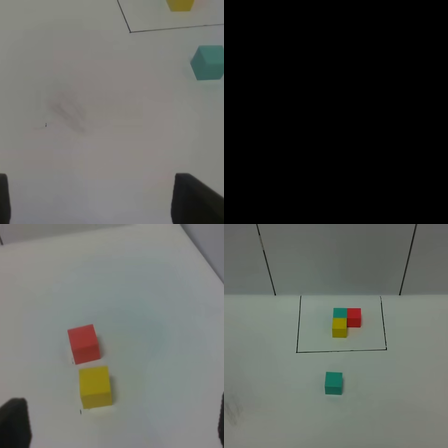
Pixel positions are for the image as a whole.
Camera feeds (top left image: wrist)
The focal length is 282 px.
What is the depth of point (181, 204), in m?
0.097
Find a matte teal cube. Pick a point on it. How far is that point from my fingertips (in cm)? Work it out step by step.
Where the fingertips would meet: pixel (93, 182), depth ~ 12.4 cm
Matte teal cube: pixel (210, 62), depth ~ 44.6 cm
Ahead = object depth - fingertip depth = 44.6 - 12.4 = 32.2 cm
Right of the fingertips ~ 19.1 cm
Down from the fingertips ~ -11.1 cm
Total distance = sqrt(ahead**2 + right**2 + down**2) = sqrt(32.2**2 + 19.1**2 + (-11.1)**2) = 39.0 cm
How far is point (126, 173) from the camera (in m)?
0.372
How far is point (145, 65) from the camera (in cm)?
48.8
